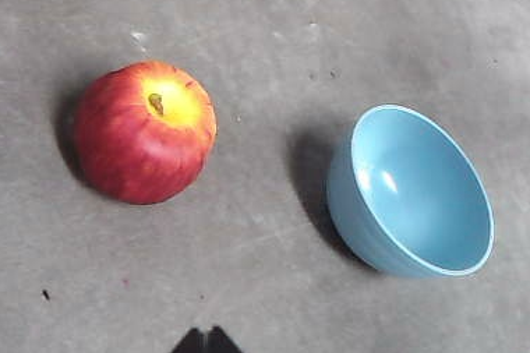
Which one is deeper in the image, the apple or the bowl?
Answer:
The bowl
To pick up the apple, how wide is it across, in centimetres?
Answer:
7.4 cm
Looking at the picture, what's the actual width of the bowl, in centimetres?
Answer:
11.7 cm
